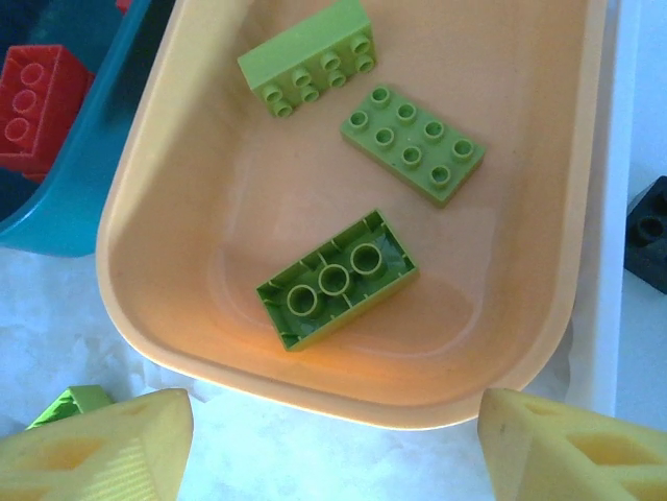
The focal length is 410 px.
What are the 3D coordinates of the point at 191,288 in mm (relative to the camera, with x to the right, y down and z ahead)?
(-66, 16, 189)

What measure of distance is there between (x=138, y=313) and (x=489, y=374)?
0.121 m

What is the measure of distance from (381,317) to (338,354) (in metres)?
0.025

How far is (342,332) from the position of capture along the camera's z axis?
7.29 inches

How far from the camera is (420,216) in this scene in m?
0.191

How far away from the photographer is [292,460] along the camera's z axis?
181 mm

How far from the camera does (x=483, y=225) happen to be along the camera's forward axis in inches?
7.21

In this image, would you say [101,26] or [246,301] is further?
[101,26]

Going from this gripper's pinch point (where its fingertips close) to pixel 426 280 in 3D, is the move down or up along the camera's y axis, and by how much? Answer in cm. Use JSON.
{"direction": "up", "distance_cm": 2.4}

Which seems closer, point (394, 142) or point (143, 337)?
point (143, 337)

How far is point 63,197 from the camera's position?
173 mm

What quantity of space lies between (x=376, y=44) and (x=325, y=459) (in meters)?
0.209

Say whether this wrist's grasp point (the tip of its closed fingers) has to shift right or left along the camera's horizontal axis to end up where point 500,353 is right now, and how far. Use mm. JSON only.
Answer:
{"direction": "right", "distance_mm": 52}

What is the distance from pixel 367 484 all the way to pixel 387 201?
125mm

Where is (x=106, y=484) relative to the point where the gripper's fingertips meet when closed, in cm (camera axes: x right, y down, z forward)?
(-3.5, -0.1, -3.3)

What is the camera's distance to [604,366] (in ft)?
0.348

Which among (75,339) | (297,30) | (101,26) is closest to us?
(297,30)

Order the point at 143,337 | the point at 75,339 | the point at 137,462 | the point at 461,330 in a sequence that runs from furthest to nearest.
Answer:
the point at 75,339, the point at 461,330, the point at 143,337, the point at 137,462

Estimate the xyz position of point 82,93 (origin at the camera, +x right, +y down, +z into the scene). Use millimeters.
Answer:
(-138, -89, 224)

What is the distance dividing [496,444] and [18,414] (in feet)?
0.813

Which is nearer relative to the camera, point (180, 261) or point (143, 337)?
point (143, 337)

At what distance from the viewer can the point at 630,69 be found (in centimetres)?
12.3

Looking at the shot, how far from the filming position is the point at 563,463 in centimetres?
6.2

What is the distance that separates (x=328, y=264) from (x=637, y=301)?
0.413ft

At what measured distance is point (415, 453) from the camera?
0.171 metres

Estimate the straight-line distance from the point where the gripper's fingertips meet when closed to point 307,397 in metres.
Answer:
0.031

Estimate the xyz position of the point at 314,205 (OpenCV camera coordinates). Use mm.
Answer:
(-10, -25, 205)
